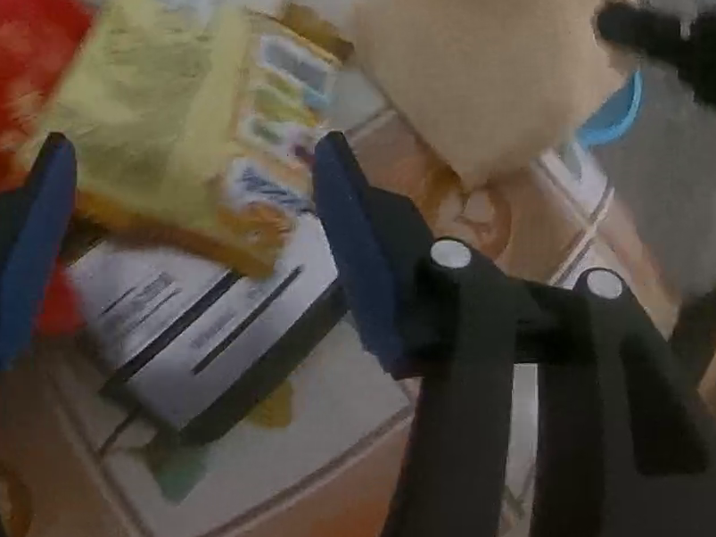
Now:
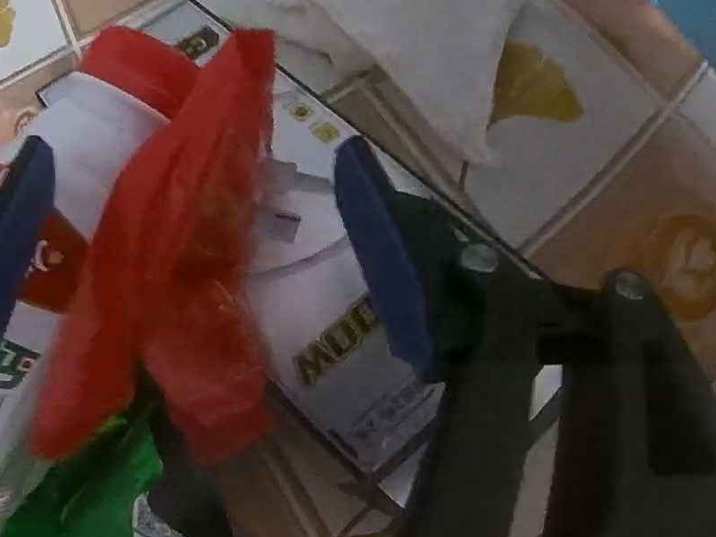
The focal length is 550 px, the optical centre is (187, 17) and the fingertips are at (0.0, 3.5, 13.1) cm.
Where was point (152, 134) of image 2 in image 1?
out of view
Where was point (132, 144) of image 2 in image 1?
out of view
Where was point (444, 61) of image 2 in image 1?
[203, 10]
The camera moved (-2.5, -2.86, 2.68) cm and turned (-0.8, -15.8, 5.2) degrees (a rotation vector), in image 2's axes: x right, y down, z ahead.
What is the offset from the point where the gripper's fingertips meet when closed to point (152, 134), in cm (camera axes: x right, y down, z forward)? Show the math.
In image 1: out of view, so can't triangulate
Depth by eye ≈ 13.7 cm
Right of the camera = (x - centre x) · depth / focal length = (152 - 187) · 13.7 / 550 = -0.9 cm
Down from the camera = (y - centre y) · depth / focal length = (134 - 17) · 13.7 / 550 = 2.9 cm
From the fingertips = (right, down, depth) - fingertips = (-0.9, 2.9, 13.7) - (0.0, 3.5, 13.1) = (-0.9, -0.6, 0.6) cm
Between the fingers? maybe
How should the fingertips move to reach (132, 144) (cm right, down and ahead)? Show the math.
In image 1: out of view, so can't triangulate
Depth by eye ≈ 13.5 cm
Right of the camera = (x - centre x) · depth / focal length = (132 - 187) · 13.5 / 550 = -1.4 cm
Down from the camera = (y - centre y) · depth / focal length = (144 - 17) · 13.5 / 550 = 3.1 cm
From the fingertips = (right, down, depth) - fingertips = (-1.4, 3.1, 13.5) - (0.0, 3.5, 13.1) = (-1.4, -0.4, 0.4) cm
Between the fingers? maybe
